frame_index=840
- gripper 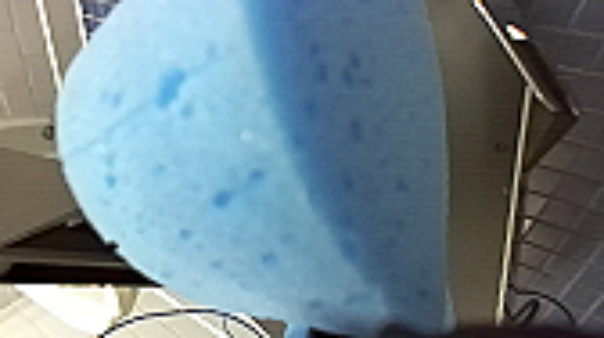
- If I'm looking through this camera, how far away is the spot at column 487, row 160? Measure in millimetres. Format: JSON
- {"estimate_mm": 294}
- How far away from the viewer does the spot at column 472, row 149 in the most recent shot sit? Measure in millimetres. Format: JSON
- {"estimate_mm": 297}
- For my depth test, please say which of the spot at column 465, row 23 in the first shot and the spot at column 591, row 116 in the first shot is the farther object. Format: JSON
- {"estimate": "spot at column 591, row 116 in the first shot"}
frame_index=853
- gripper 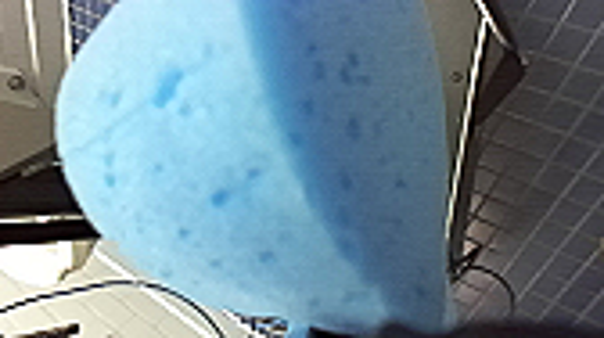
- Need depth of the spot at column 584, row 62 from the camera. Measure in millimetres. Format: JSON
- {"estimate_mm": 521}
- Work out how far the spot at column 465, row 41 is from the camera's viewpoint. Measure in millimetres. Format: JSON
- {"estimate_mm": 303}
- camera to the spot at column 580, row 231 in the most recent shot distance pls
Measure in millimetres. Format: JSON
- {"estimate_mm": 608}
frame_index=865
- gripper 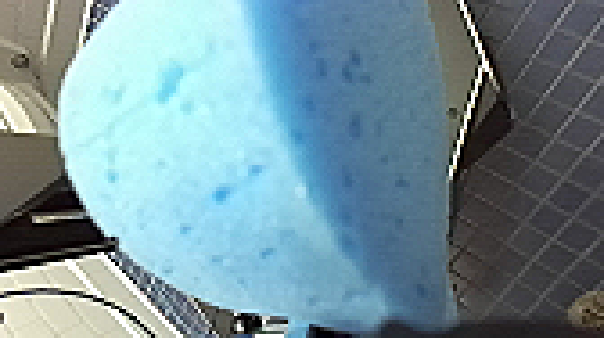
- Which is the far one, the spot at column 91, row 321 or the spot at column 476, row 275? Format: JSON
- {"estimate": "spot at column 91, row 321"}
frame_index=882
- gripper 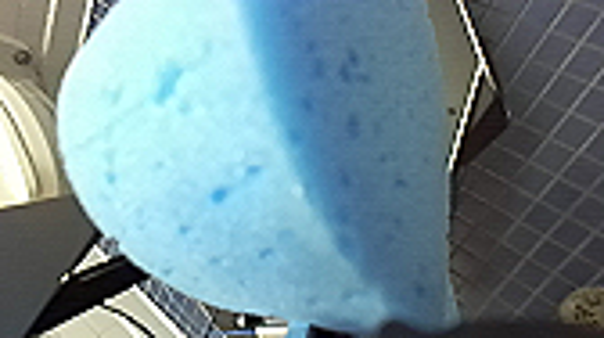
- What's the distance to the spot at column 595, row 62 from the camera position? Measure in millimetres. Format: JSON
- {"estimate_mm": 545}
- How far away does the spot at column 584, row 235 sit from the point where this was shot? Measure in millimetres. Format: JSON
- {"estimate_mm": 591}
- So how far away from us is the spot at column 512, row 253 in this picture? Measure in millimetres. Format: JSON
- {"estimate_mm": 645}
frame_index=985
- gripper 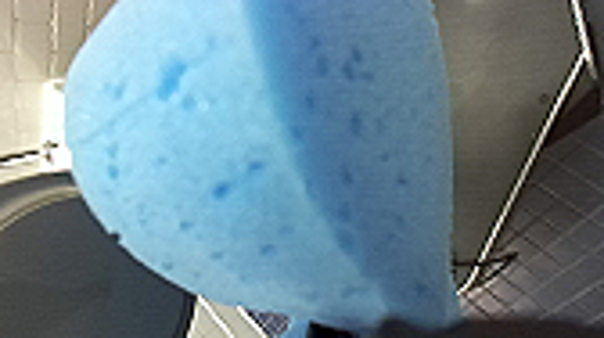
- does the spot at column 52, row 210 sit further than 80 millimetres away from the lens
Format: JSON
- {"estimate": true}
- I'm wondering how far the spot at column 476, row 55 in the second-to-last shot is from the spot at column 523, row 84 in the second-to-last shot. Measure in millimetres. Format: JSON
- {"estimate_mm": 348}
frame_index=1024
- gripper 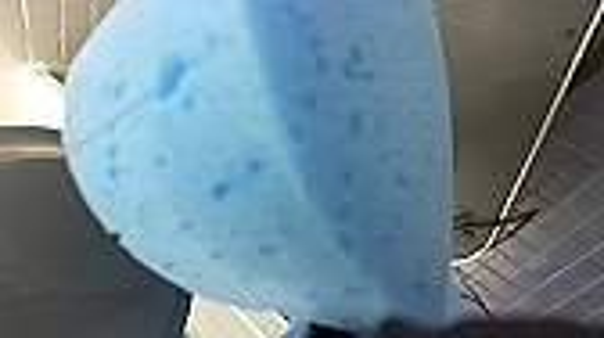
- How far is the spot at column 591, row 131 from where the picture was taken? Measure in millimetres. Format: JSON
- {"estimate_mm": 589}
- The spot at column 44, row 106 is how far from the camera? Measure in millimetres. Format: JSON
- {"estimate_mm": 838}
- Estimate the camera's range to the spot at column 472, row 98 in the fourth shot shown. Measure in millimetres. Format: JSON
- {"estimate_mm": 349}
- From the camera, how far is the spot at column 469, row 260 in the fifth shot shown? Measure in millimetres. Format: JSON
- {"estimate_mm": 433}
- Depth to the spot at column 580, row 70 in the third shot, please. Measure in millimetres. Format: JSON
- {"estimate_mm": 541}
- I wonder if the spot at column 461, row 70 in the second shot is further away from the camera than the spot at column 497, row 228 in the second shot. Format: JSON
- {"estimate": false}
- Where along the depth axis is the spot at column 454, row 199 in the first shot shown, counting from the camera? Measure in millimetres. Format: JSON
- {"estimate_mm": 320}
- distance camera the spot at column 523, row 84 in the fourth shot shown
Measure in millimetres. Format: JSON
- {"estimate_mm": 593}
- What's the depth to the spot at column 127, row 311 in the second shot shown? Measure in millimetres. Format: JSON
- {"estimate_mm": 1086}
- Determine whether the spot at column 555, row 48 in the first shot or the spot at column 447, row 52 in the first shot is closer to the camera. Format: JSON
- {"estimate": "spot at column 447, row 52 in the first shot"}
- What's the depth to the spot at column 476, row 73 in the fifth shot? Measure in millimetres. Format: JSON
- {"estimate_mm": 387}
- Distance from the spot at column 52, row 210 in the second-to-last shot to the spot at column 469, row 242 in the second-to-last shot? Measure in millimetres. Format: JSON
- {"estimate_mm": 455}
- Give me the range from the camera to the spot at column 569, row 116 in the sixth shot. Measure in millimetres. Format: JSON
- {"estimate_mm": 598}
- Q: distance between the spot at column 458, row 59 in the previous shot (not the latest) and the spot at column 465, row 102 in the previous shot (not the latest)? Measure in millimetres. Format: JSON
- {"estimate_mm": 55}
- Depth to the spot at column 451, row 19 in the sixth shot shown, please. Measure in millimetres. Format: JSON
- {"estimate_mm": 368}
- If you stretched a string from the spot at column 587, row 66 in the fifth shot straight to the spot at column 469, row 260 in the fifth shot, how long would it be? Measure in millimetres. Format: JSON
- {"estimate_mm": 267}
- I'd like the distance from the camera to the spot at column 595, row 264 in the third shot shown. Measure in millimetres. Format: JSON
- {"estimate_mm": 578}
